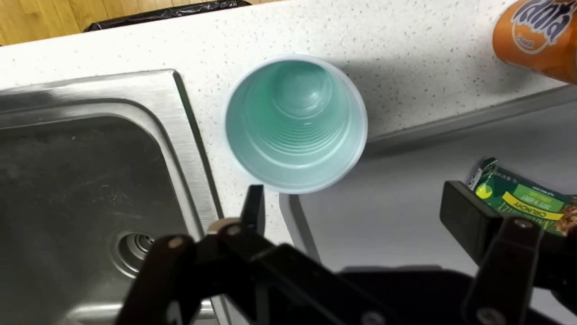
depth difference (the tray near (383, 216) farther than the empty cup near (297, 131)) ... 0.059 metres
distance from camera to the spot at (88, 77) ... 0.326 metres
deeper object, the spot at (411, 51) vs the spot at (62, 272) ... the spot at (62, 272)
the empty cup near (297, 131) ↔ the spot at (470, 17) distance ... 0.175 metres
